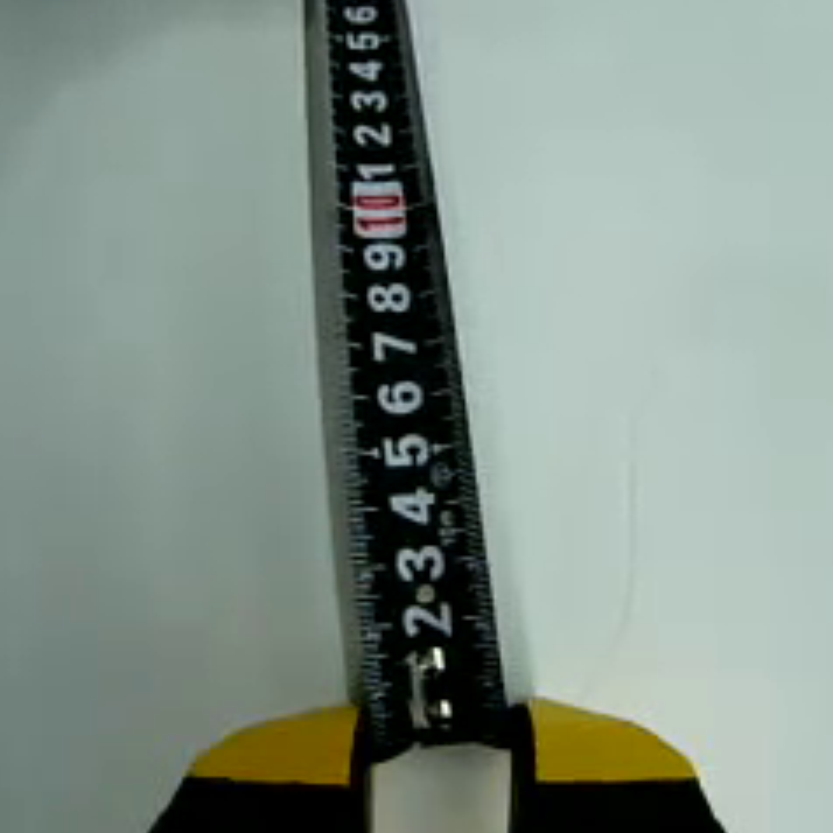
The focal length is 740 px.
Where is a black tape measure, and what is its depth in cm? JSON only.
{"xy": [414, 551], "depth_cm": 11.9}
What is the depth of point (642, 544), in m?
0.139
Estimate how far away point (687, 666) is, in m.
0.130
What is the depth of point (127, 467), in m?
0.145
